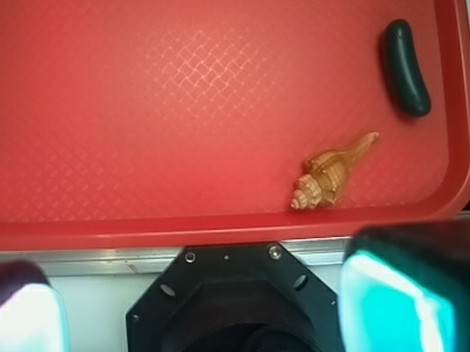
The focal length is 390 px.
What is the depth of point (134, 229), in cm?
26.7
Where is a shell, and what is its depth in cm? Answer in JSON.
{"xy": [332, 174], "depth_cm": 26.0}
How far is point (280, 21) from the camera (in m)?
0.29
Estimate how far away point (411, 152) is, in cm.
28.8
